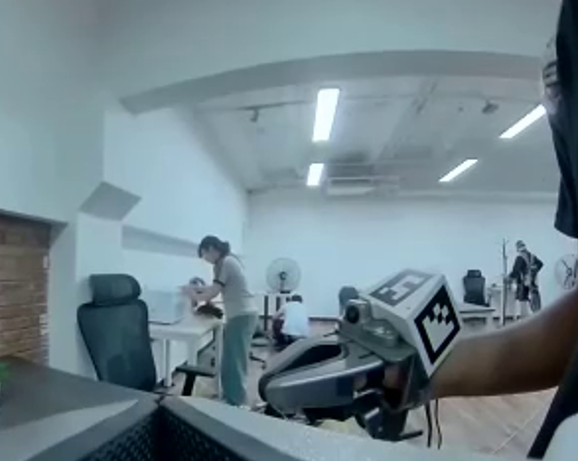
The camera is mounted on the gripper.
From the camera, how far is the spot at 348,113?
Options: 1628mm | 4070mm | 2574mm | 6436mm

4070mm

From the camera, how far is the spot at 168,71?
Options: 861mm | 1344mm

1344mm

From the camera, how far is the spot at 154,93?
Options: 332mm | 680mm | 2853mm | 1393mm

1393mm

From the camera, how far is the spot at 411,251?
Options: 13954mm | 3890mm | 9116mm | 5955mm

5955mm

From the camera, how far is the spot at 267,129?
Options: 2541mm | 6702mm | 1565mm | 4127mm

4127mm

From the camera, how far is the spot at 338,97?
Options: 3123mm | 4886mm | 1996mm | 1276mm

3123mm

